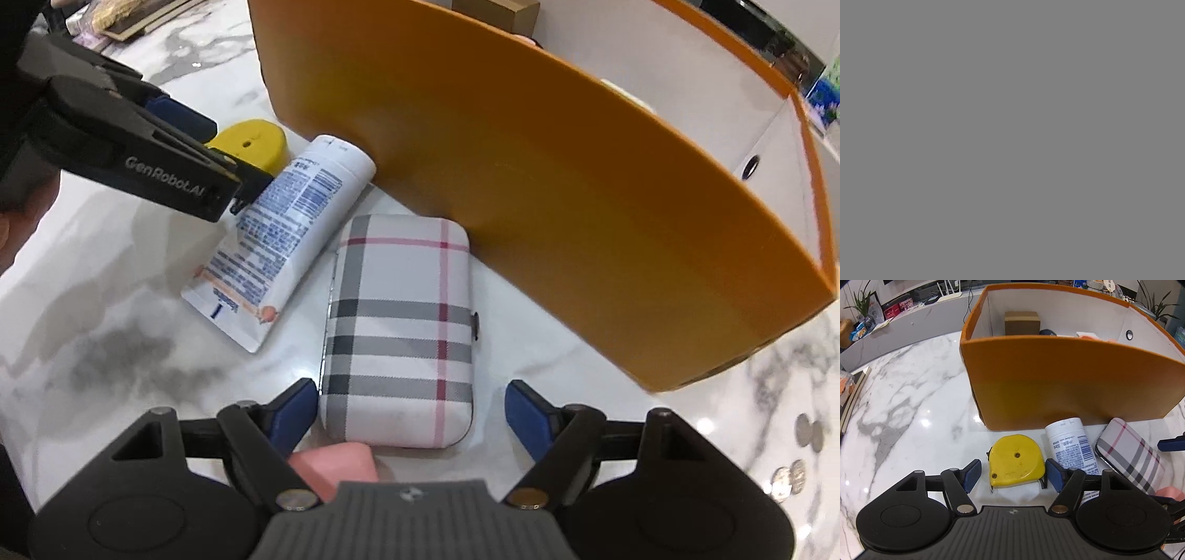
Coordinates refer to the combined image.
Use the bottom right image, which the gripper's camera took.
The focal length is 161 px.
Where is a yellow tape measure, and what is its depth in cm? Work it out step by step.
Position in the image: (1016, 462)
Opposite edges: (1013, 434), (1018, 485)
Span in the image = √((1018 − 1013)² + (485 − 434)²) = 51 px
Physical span ≈ 4.9 cm
Depth = focal length × physical span / span in the image = 161 × 4.9 / 51 = 15.5 cm
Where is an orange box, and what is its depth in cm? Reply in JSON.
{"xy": [1066, 383], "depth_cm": 11.8}
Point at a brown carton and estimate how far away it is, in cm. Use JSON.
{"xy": [1022, 323], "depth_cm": 21.9}
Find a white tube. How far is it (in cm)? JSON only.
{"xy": [1072, 444], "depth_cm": 14.4}
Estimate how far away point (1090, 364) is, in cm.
10.0
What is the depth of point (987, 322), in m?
0.207
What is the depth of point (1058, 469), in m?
0.112
